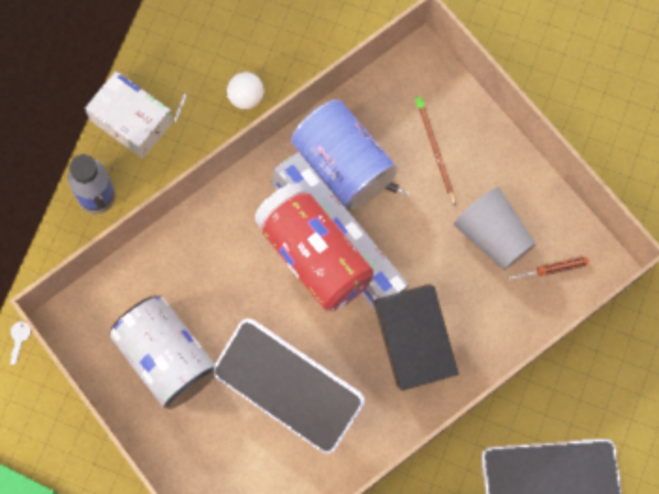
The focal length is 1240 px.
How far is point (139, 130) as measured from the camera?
144.3cm

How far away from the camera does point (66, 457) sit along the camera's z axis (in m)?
1.38

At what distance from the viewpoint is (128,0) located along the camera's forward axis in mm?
2175

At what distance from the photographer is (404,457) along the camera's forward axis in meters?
1.31

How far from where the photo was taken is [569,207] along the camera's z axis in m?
1.47

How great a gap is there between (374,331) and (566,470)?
0.852ft

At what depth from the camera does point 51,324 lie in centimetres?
141.5

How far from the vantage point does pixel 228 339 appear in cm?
141.7

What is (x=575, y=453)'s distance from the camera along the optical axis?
1.39 m

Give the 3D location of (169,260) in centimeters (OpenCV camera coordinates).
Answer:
(-18.6, 1.5, 144.1)

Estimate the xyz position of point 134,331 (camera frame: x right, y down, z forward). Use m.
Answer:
(-0.213, 0.092, 1.343)

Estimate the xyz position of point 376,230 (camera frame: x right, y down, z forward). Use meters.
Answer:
(0.054, -0.019, 1.458)

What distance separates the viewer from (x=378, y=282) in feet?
4.56
